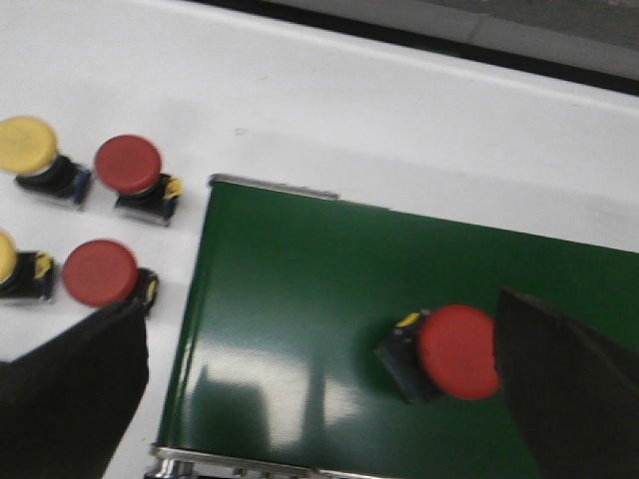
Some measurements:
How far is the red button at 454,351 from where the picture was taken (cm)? 22.0 cm
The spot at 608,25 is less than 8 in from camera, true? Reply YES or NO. NO
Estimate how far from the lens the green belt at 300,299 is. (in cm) 27.7 cm
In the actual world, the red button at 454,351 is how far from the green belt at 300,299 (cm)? 9.3 cm
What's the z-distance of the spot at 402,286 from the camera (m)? 0.287 m
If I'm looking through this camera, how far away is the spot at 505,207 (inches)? 15.4 in
